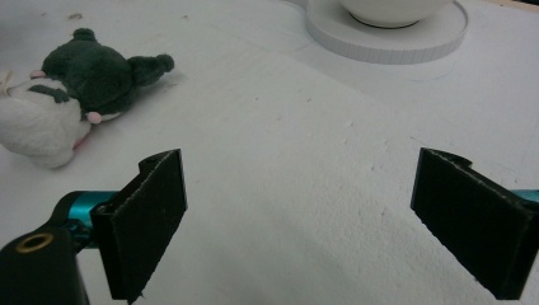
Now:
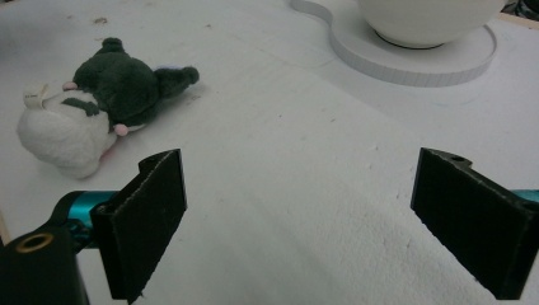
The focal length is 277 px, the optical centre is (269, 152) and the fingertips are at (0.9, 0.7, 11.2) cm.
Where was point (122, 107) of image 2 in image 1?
[93, 95]
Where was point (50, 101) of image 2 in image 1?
[16, 88]
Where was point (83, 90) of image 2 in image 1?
[51, 78]
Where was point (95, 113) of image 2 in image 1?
[65, 100]
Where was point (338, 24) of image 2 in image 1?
[314, 9]
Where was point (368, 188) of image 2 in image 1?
[343, 162]
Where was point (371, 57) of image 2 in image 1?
[347, 39]
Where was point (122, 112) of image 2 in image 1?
[94, 99]
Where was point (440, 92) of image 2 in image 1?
[414, 68]
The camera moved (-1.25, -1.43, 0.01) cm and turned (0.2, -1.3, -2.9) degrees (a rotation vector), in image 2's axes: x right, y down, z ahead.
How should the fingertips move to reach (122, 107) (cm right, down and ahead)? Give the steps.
In image 1: (93, 95)
Lens distortion: small
Without the rotation = (93, 95) rotated by (-0.2, 1.3, 2.9) degrees = (105, 88)
Shift in y = 88 - 107 = -19 px
Pixels from centre = 88 - 152 = -64 px
Depth = (focal length * move down - pixels from centre * move ahead) / shift = (277 * (-1.43) - (-64) * 0.01) / (-19) = (-396.11 - (-0.64)) / (-19) = -395.47 / (-19) = 20.8 cm
Right of the camera = (x - centre x) * depth / focal length = (122 - 269) * 20.8 / 277 = -11.0 cm
Down from the camera = (y - centre y) * depth / focal length = (107 - 152) * 20.8 / 277 = -3.4 cm
Offset = (right, down, depth) - fingertips = (-11.0, -3.4, 20.8) - (0.9, 0.7, 11.2) = (-11.9, -4.1, 9.6) cm
Is that point where the fingertips would close? no
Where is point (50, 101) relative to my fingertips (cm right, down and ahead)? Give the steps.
In image 1: (16, 88)
Lens distortion: small
Without the rotation = (16, 88) rotated by (-0.2, 1.3, 2.9) degrees = (31, 78)
Shift in y = 78 - 101 = -23 px
Pixels from centre = 78 - 152 = -74 px
Depth = (focal length * move down - pixels from centre * move ahead) / shift = (277 * (-1.43) - (-74) * 0.01) / (-23) = (-396.11 - (-0.74)) / (-23) = -395.37 / (-23) = 17.2 cm
Right of the camera = (x - centre x) * depth / focal length = (50 - 269) * 17.2 / 277 = -13.6 cm
Down from the camera = (y - centre y) * depth / focal length = (101 - 152) * 17.2 / 277 = -3.2 cm
Offset = (right, down, depth) - fingertips = (-13.6, -3.2, 17.2) - (0.9, 0.7, 11.2) = (-14.5, -3.9, 6.0) cm
Is that point where the fingertips would close? no
